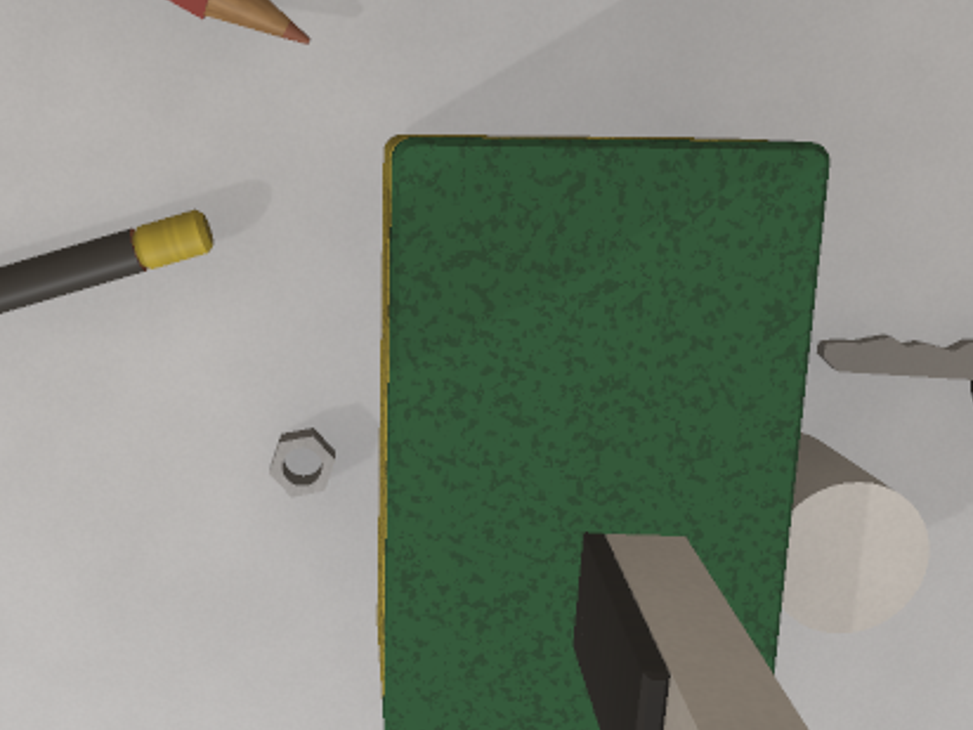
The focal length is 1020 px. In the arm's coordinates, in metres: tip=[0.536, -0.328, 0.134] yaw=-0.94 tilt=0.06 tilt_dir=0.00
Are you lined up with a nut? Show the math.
Nut: at (294, 480)
Spot straight below the gripper: (300, 447)
Gap right in the image: about -0.001 m
Gap up in the image: about -0.007 m
Image right, in the arm's axes = (cos(yaw), sin(yaw)) = (cos(-0.94), sin(-0.94)) = (0.590, -0.808)
Image up, in the arm's axes = (-sin(yaw), cos(yaw)) = (0.808, 0.590)
Move = gap right * image right + gap up * image up = -0.001 * (0.590, -0.808) + (-0.007) * (0.808, 0.590) = (-0.006, -0.003) m
New position = tip + move = (0.536, -0.328) + (-0.006, -0.003) = (0.530, -0.331) m
Distance to move = sqrt((-0.006)^2 + (-0.003)^2) = 0.007 m
Lined up (within 0.02 m)? 0.007 < 0.02, so yes
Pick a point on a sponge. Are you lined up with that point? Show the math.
Sponge: at (577, 400)
Spot straight below the gripper: (300, 447)
Gap right in the image: about 0.038 m
Gap up in the image: about 0.017 m
Image right, in the arm's axes = (cos(yaw), sin(yaw)) = (cos(-0.94), sin(-0.94)) = (0.590, -0.808)
Image up, in the arm's axes = (-sin(yaw), cos(yaw)) = (0.808, 0.590)
Move = gap right * image right + gap up * image up = 0.038 * (0.590, -0.808) + 0.017 * (0.808, 0.590) = (0.036, -0.021) m
New position = tip + move = (0.536, -0.328) + (0.036, -0.021) = (0.572, -0.349) m
Distance to move = sqrt(0.036^2 + (-0.021)^2) = 0.042 m
Lined up (within 0.02 m)? 0.042 >= 0.02, so no
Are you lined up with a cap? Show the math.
Cap: at (849, 544)
Spot straight below the gripper: (300, 447)
Gap right in the image: about 0.082 m
Gap up in the image: about -0.007 m
Image right, in the arm's axes = (cos(yaw), sin(yaw)) = (cos(-0.94), sin(-0.94)) = (0.590, -0.808)
Image up, in the arm's axes = (-sin(yaw), cos(yaw)) = (0.808, 0.590)
Move = gap right * image right + gap up * image up = 0.082 * (0.590, -0.808) + (-0.007) * (0.808, 0.590) = (0.043, -0.070) m
New position = tip + move = (0.536, -0.328) + (0.043, -0.070) = (0.579, -0.398) m
Distance to move = sqrt(0.043^2 + (-0.070)^2) = 0.082 m
Lined up (within 0.02 m)? 0.082 >= 0.02, so no
